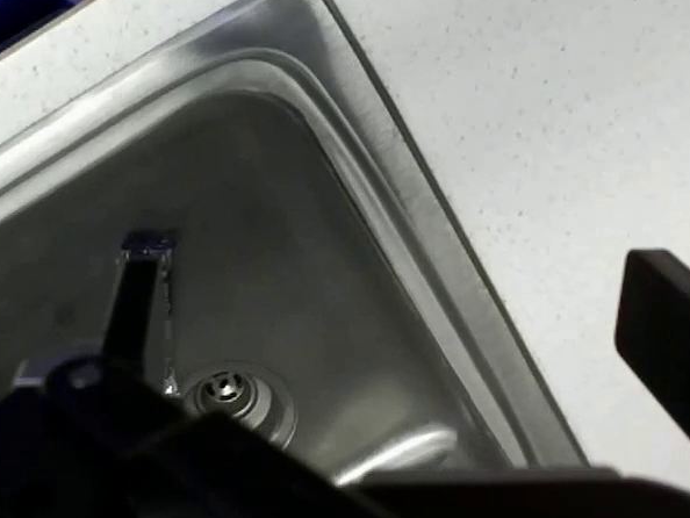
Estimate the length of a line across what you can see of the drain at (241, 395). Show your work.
Actual size ≈ 10.2 cm
Endpoints: (191, 376), (296, 417)
Size in the image = √((296 − 191)² + (417 − 376)²) = 113 px
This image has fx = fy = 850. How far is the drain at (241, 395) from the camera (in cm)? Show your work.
Depth = focal length × actual size ÷ size in the image = 850 × 10.2 ÷ 113 = 76.7 cm
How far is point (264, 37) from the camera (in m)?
0.484
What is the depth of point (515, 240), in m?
0.555
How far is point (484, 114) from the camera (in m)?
0.523
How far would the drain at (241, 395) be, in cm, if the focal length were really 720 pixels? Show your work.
Depth = focal length × actual size ÷ size in the image = 720 × 10.2 ÷ 113 = 65.0 cm
